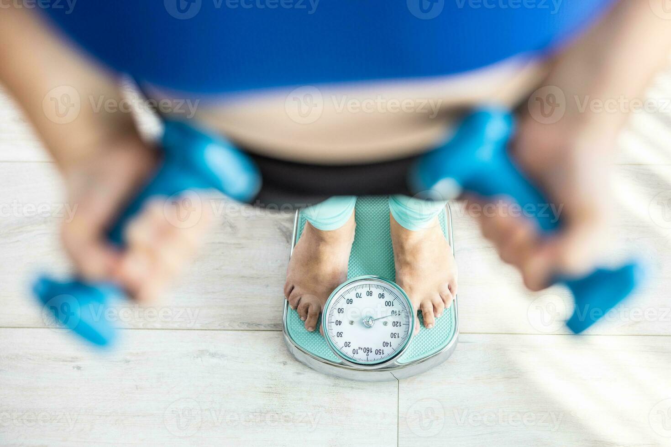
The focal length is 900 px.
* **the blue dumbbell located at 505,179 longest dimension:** 193 mm
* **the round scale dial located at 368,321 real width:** 132 mm
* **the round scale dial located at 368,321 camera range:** 1281 mm
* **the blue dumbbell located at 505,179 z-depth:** 748 mm
